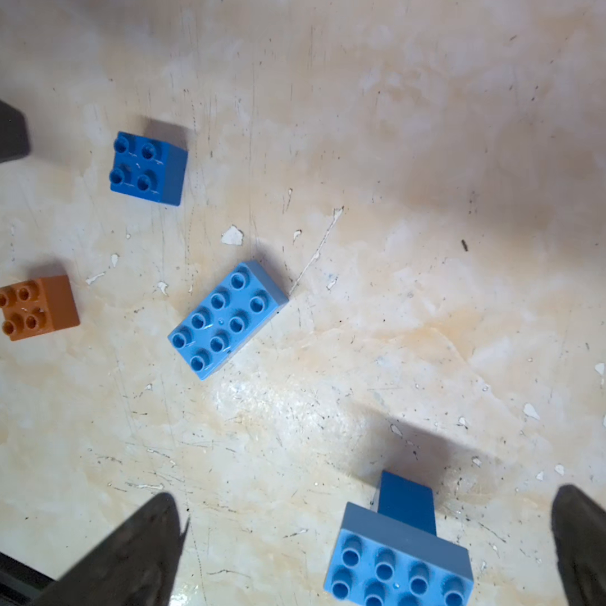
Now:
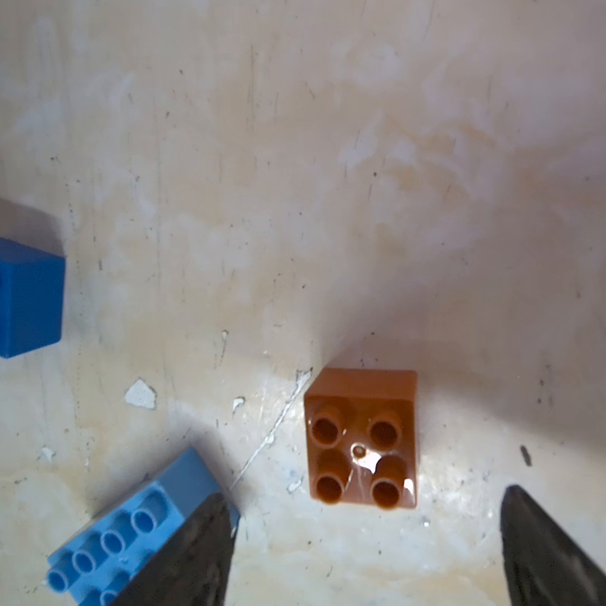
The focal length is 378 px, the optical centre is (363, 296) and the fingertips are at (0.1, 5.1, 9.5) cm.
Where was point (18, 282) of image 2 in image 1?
[169, 155]
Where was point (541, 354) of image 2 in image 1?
[469, 185]
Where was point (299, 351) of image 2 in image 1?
[335, 197]
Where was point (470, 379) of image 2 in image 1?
[432, 204]
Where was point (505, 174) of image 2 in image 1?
[446, 90]
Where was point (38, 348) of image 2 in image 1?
[170, 204]
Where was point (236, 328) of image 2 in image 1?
[297, 187]
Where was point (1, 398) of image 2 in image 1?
[131, 250]
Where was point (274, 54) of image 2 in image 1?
[324, 30]
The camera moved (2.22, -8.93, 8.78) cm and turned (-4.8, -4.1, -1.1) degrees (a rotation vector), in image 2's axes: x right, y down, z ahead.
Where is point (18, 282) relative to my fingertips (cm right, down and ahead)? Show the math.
Same point in image 1: (169, 155)
Lens distortion: small
With the camera's turn undone = (169, 155) rotated by (4.8, 4.1, 1.1) degrees = (199, 120)
Disparity in x = 199 - 18 = 181 px
Pixels from centre = 199 - 363 = -164 px
Depth = (focal length * move right - pixels from centre * move ahead) / disparity = (378 * 2.22 - (-164) * 8.78) / 181 = (839.16 - (-1439.92)) / 181 = 2279.08 / 181 = 12.6 cm
Right of the camera = (x - centre x) * depth / focal length = (18 - 363) * 12.6 / 378 = -11.5 cm
Down from the camera = (y - centre y) * depth / focal length = (282 - 296) * 12.6 / 378 = -0.5 cm
Offset = (right, down, depth) - fingertips = (-11.5, -0.5, 12.6) - (0.1, 5.1, 9.5) = (-11.6, -5.6, 3.1) cm
Between the fingers? no
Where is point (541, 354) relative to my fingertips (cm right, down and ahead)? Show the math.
Same point in image 1: (469, 185)
Lens distortion: small, but non-square pixels can throw off triangulation
Estimated depth: about 11.2 cm
Right of the camera = (x - centre x) * depth / focal length = (541 - 363) * 11.2 / 378 = 5.3 cm
Down from the camera = (y - centre y) * depth / focal length = (354 - 296) * 11.2 / 378 = 1.7 cm
Offset = (right, down, depth) - fingertips = (5.3, 1.7, 11.2) - (0.1, 5.1, 9.5) = (5.2, -3.4, 1.7) cm
Between the fingers? no
